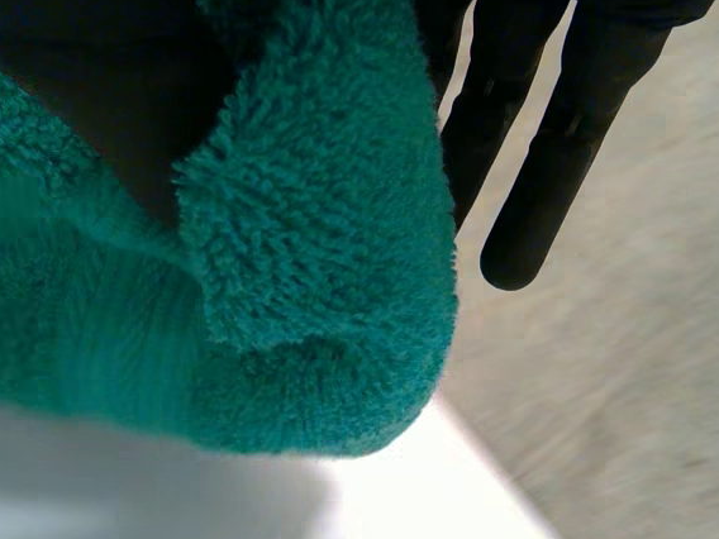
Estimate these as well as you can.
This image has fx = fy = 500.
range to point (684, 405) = 19 inches
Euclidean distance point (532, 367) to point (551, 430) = 3 inches
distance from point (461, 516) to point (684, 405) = 11 inches
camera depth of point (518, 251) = 5 inches
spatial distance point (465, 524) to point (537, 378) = 9 inches
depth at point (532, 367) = 22 inches
